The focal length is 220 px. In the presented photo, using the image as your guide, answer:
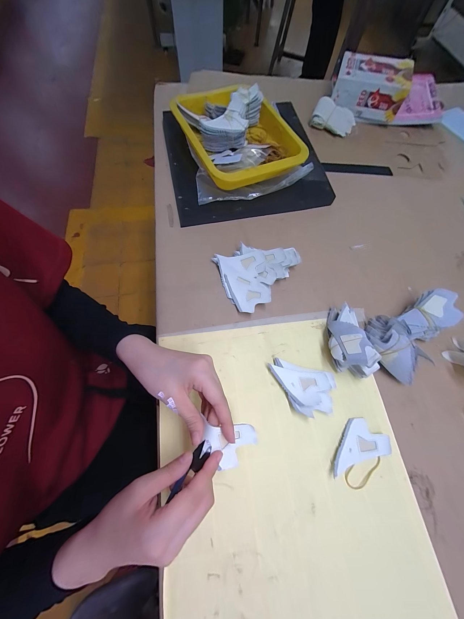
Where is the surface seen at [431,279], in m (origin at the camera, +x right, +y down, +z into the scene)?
(0.360, -0.054, 0.405)

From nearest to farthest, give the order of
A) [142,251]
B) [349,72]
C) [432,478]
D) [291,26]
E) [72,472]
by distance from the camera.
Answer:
[432,478], [72,472], [349,72], [142,251], [291,26]

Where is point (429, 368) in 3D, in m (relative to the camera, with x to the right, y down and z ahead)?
(0.301, 0.089, 0.342)

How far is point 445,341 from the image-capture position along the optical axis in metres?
0.361

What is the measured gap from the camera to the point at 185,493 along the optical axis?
208mm

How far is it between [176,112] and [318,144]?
33.5 centimetres

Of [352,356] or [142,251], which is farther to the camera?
[142,251]

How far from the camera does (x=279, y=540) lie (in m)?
0.262

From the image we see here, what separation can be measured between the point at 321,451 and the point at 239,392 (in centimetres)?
13.1

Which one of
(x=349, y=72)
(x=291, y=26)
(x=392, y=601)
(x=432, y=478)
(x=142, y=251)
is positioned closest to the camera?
(x=392, y=601)

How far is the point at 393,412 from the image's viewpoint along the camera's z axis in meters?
0.317

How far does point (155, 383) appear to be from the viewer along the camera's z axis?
247 millimetres

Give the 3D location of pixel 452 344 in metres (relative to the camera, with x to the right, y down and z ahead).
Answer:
(0.352, 0.055, 0.359)

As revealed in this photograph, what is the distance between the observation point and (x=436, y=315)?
0.330 metres

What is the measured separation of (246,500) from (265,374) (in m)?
0.154

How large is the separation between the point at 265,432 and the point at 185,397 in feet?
0.447

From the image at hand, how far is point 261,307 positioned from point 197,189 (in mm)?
253

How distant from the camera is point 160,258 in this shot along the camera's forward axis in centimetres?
39.8

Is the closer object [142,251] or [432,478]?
[432,478]

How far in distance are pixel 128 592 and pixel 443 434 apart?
0.747 m

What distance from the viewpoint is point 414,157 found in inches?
20.04

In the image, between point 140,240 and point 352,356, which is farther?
point 140,240

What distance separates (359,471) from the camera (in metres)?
0.289
